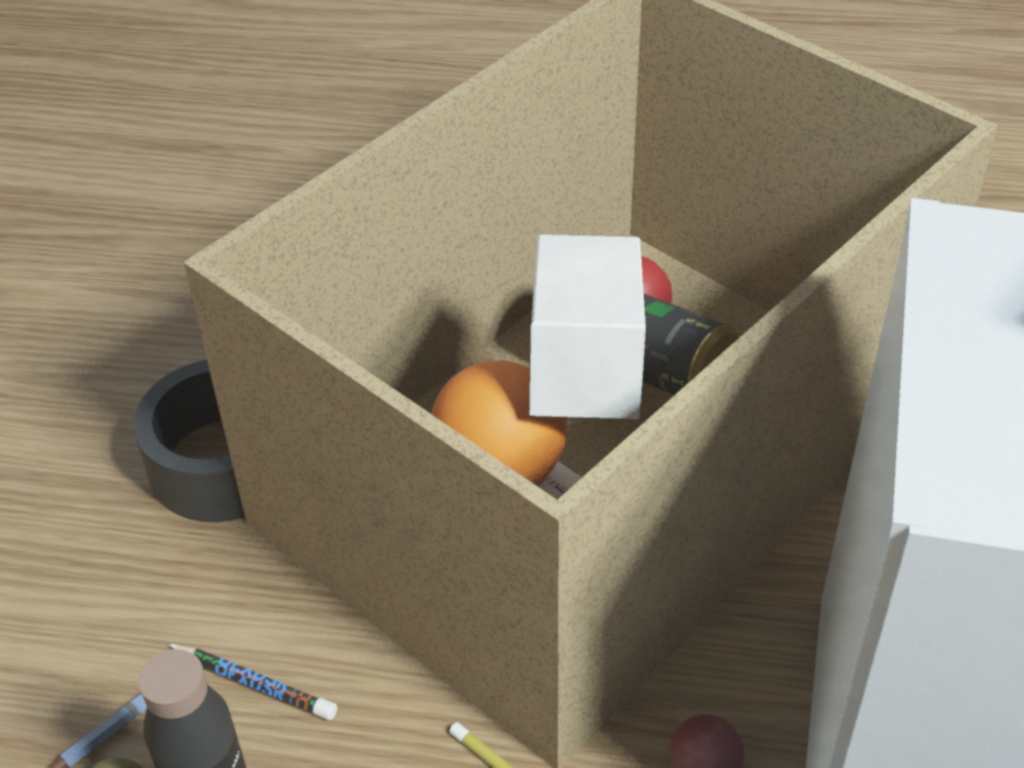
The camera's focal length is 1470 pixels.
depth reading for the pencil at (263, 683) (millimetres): 838
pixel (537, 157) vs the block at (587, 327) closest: block at (587, 327)
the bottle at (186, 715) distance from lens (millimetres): 697
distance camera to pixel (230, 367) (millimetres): 806
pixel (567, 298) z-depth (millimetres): 762
